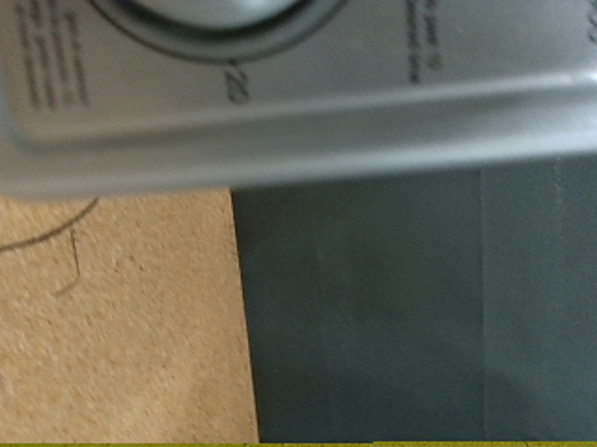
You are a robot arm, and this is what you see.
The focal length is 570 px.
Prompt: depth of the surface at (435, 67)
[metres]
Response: 0.075 m

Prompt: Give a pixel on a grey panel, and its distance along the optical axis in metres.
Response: (374, 94), 0.075 m

